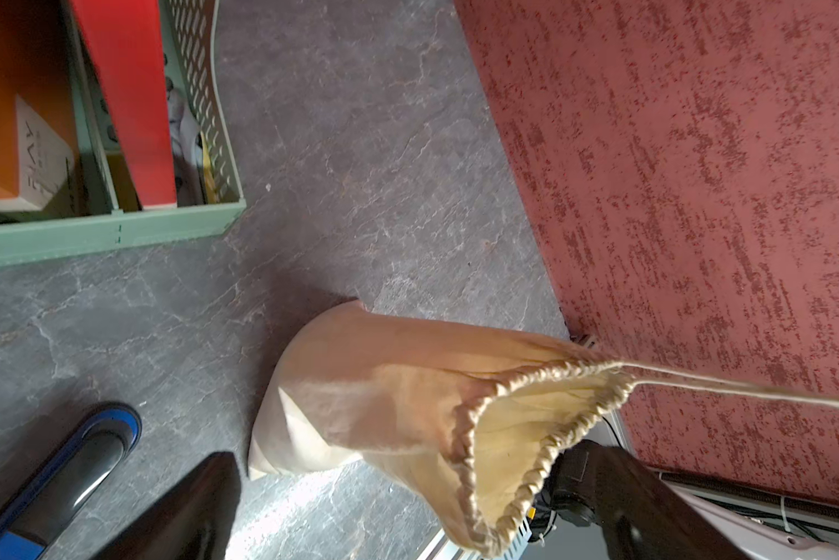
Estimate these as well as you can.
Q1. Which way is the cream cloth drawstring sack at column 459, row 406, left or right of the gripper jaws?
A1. right

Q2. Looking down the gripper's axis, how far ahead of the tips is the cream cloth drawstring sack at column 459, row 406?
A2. approx. 0.040 meters

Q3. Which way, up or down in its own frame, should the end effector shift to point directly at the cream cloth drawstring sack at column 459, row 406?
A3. down

